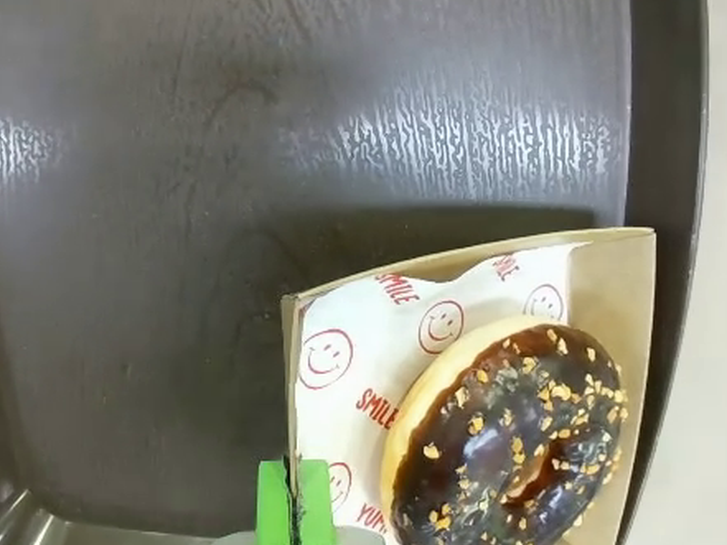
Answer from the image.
Between the chocolate sprinkled donut at [505, 443] and the point at [139, 321], the one closer to the camera is the chocolate sprinkled donut at [505, 443].
In camera coordinates, the point at [614, 483] has a depth of 20 centimeters.
As far as I can tell, the point at [172, 371] is 22 centimeters from the camera.
Relative to the camera, the point at [79, 125] sits at a depth of 19 centimeters.
The distance from the point at [73, 232] to the point at [350, 354] is 12 centimeters.
From the lens, the point at [73, 232] is about 20 centimeters away.
